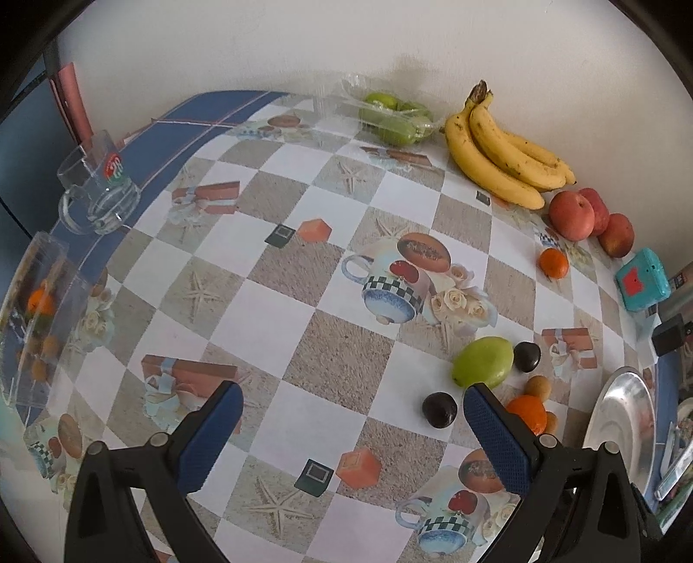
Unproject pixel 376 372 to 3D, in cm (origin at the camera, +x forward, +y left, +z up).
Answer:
(19.3, -1.9, -5.0)

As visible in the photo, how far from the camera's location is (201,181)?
10.13 inches

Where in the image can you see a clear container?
(35, 312)

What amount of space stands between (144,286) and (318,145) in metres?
0.262

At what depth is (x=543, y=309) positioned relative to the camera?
23.0 centimetres

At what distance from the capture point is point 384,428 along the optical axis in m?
0.175

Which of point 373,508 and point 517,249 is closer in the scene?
point 373,508

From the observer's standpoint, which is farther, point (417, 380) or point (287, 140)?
point (287, 140)

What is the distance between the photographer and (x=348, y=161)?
282 mm

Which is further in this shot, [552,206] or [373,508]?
[552,206]

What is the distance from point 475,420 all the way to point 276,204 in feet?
0.823

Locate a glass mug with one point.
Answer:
(98, 191)

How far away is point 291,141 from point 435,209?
204 mm

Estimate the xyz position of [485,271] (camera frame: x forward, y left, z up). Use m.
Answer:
(0.240, -0.134, 0.033)

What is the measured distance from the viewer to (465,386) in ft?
0.562

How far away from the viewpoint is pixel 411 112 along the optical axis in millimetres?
288

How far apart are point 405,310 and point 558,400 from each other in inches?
7.31

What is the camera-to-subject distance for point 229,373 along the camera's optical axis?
0.594 ft

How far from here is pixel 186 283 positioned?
0.207 m
